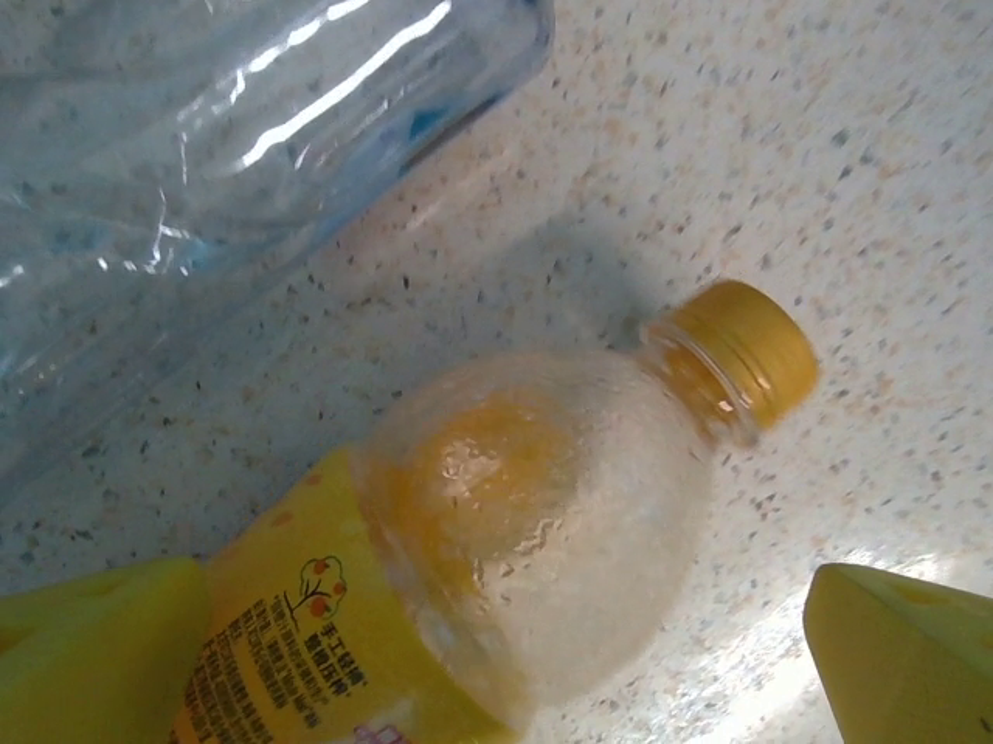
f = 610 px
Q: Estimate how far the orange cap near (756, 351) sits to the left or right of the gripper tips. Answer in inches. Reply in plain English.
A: 1.8 in to the right, more or less.
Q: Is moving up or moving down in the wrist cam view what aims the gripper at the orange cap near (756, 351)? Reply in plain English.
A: Needs to go up.
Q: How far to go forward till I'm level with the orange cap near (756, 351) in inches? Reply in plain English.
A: 1.4 in more.
